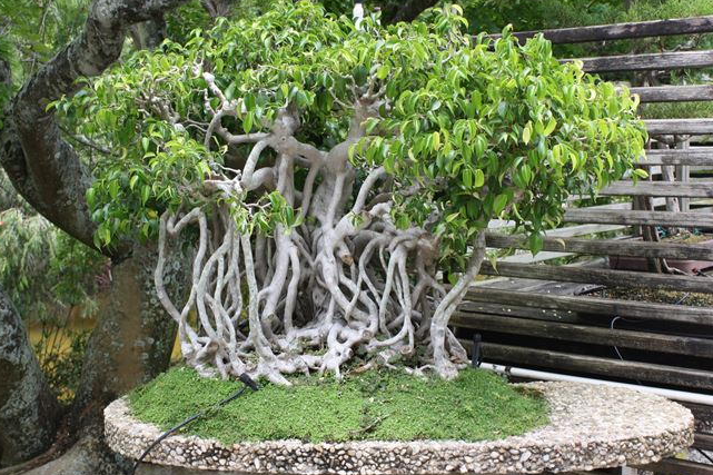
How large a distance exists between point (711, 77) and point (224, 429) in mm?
4755

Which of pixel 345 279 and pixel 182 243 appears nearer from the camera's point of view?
pixel 345 279

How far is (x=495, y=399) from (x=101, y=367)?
330cm

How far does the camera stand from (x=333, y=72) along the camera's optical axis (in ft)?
11.0

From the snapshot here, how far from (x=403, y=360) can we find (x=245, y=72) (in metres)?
1.44

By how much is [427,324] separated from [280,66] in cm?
146

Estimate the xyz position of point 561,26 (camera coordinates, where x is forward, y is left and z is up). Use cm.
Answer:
(502, -124, 128)

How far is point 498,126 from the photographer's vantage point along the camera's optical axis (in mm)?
3086

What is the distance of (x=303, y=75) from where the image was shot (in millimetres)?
3282

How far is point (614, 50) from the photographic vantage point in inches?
216

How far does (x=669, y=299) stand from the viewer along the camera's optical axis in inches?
206

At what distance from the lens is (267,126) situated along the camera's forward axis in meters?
3.50

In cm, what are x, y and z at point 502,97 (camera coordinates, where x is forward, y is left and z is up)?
(303, -53, 51)

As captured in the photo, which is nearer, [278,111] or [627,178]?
[278,111]

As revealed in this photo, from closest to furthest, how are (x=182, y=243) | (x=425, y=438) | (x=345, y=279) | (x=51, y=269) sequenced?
(x=425, y=438), (x=345, y=279), (x=182, y=243), (x=51, y=269)

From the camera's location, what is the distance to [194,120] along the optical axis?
3.86 metres

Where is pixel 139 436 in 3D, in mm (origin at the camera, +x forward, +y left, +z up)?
(3237, 839, -770)

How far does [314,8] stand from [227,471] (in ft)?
6.44

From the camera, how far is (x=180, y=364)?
13.0ft

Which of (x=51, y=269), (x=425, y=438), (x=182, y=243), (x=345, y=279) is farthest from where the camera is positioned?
(x=51, y=269)

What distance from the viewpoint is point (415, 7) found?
621cm

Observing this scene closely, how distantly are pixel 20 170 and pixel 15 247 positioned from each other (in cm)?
276

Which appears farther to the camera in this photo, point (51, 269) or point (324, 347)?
point (51, 269)
